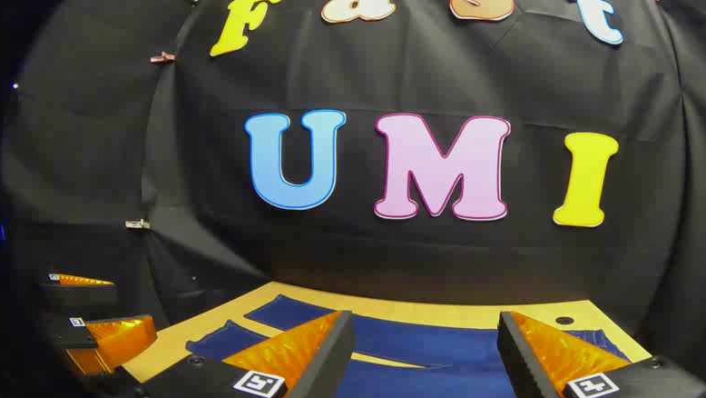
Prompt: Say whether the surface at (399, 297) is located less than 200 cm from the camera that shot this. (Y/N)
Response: Y

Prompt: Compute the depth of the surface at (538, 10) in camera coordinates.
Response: It's roughly 56.4 cm from the lens.

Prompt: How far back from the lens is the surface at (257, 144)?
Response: 80.5 cm, roughly.

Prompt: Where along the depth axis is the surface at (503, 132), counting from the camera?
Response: The surface at (503, 132) sits about 65.8 cm away.

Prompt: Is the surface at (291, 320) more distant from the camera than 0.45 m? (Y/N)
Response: Y

